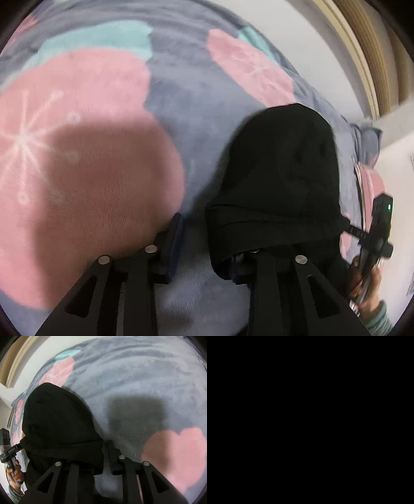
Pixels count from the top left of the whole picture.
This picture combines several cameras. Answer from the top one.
Input: More than 200 mm between the camera and the black garment located at (x=279, y=176)?
Output: no
Input: I want to know how far point (x=98, y=263) is from the black garment located at (x=279, y=176).
Output: 128 mm
Input: Is the distance from the camera to point (x=164, y=205) smaller than the distance from the camera to point (x=98, y=263)?
Output: no
Input: At what distance from the camera does point (x=154, y=236) appear?
Output: 94 mm
Input: How far back from the lens is point (x=170, y=306)?
Output: 83 mm
